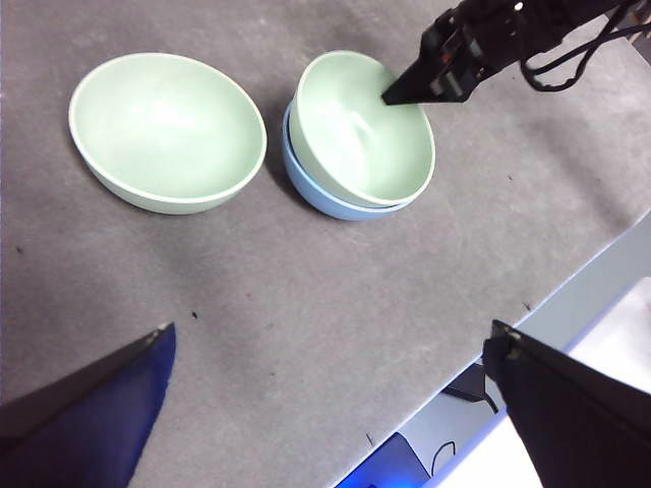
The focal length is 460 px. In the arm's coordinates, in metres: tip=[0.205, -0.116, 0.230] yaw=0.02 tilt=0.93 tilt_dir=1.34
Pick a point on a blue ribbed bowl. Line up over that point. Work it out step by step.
Blue ribbed bowl: at (306, 176)
Going straight down, the gripper lands at: (225, 454)
Offset right in the picture ≈ 0.033 m
Offset up in the picture ≈ 0.196 m
Picture right, in the arm's axes = (cos(yaw), sin(yaw)) = (cos(0.02), sin(0.02)) = (1.000, 0.020)
Picture up, in the arm's axes = (-sin(yaw), cos(yaw)) = (-0.020, 1.000)
Move = offset right · picture right + offset up · picture up = 0.033 · (1.000, 0.020) + 0.196 · (-0.020, 1.000) = (0.029, 0.197) m
New position = tip + move = (0.205, -0.116) + (0.029, 0.197) = (0.234, 0.081) m
Length of the move = √(0.029² + 0.197²) = 0.199 m
Lined up before moving (within 0.02 m)? 0.199 ≥ 0.02, so no
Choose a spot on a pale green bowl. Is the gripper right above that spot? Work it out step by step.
Pale green bowl: at (361, 126)
Going straight down, the gripper lands at: (225, 454)
Offset right in the picture ≈ 0.093 m
Offset up in the picture ≈ 0.292 m
Picture right, in the arm's axes = (cos(yaw), sin(yaw)) = (cos(0.02), sin(0.02)) = (1.000, 0.020)
Picture up, in the arm's axes = (-sin(yaw), cos(yaw)) = (-0.020, 1.000)
Move = offset right · picture right + offset up · picture up = 0.093 · (1.000, 0.020) + 0.292 · (-0.020, 1.000) = (0.087, 0.294) m
New position = tip + move = (0.205, -0.116) + (0.087, 0.294) = (0.292, 0.178) m
Length of the move = √(0.087² + 0.294²) = 0.307 m
Lined up (within 0.02 m)? 0.307 ≥ 0.02, so no
